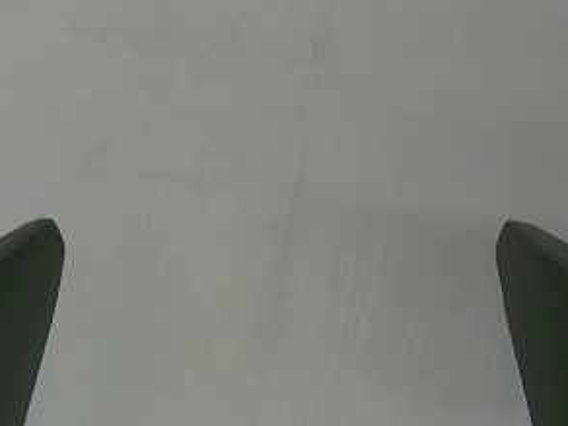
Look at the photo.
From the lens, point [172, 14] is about 0.448 metres away.
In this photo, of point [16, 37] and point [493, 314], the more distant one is point [16, 37].
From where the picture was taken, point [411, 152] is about 0.362 metres away.
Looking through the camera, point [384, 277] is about 0.361 metres away.
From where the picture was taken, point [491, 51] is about 0.350 metres away.
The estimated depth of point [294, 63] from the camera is 0.401 metres.
